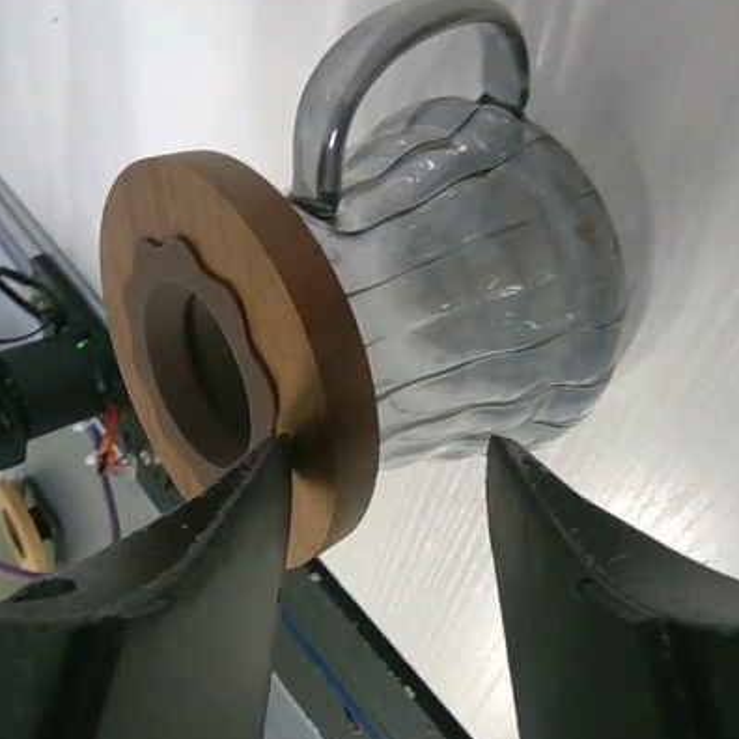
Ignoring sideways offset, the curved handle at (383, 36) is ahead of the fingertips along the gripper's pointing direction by 6 cm.
